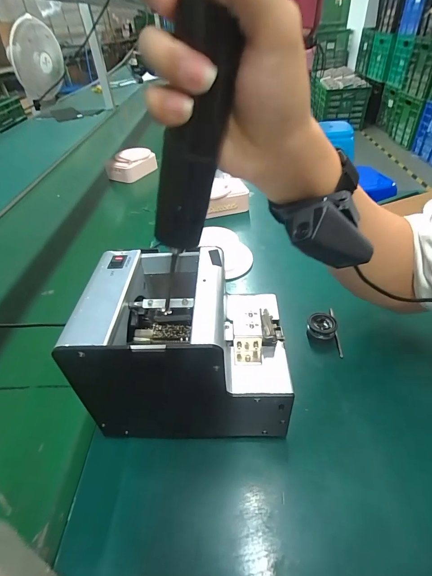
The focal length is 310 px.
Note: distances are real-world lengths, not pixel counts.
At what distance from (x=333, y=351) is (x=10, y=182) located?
5.758ft

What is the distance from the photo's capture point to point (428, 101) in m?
2.13

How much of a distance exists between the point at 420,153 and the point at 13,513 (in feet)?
9.31

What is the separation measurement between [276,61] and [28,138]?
168.7 cm

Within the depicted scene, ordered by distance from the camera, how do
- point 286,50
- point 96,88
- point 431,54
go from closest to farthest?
point 286,50 < point 96,88 < point 431,54

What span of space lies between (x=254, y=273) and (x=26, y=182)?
1577mm

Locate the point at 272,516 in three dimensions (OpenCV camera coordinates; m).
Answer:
(0.047, 0.193, 0.259)

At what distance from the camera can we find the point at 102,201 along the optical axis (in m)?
0.85

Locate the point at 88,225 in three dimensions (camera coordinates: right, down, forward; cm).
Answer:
(-30.9, -15.1, 74.1)

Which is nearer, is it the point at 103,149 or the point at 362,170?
the point at 103,149

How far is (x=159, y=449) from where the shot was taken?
302 millimetres

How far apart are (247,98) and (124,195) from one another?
2.545 feet

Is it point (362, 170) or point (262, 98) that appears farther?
point (362, 170)

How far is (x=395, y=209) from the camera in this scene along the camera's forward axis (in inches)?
48.28

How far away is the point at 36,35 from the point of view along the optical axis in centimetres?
152.7

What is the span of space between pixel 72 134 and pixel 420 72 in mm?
2325

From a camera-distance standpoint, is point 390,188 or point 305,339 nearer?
point 305,339

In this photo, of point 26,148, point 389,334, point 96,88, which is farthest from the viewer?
point 96,88

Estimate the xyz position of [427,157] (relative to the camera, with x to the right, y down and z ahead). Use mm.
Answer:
(1510, -937, 2192)

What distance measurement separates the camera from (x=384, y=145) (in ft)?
7.94

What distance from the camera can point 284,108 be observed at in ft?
0.54

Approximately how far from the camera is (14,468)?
1.023 feet

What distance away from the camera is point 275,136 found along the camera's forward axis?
17.8cm
